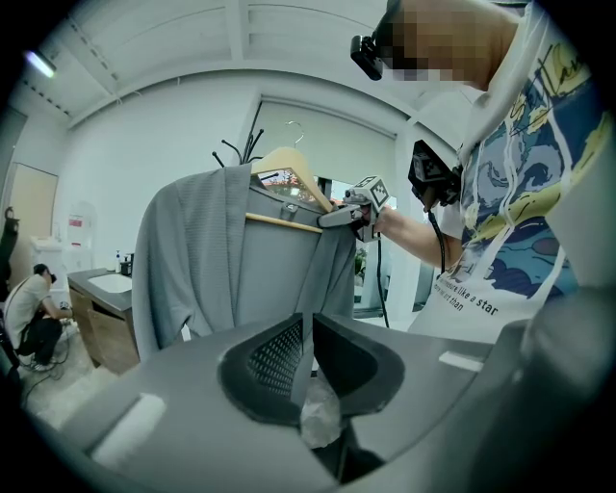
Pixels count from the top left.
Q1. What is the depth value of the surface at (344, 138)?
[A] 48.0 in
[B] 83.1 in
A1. A

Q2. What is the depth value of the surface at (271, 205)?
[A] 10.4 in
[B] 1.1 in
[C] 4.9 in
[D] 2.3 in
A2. A

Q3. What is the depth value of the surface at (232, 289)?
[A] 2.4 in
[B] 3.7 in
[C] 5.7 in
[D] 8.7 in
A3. D

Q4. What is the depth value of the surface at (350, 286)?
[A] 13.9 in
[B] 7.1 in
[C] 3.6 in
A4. A

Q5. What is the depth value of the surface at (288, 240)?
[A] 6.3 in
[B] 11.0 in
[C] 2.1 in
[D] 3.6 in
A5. B

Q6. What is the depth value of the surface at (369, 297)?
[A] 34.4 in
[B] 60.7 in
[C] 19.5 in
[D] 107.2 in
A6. B

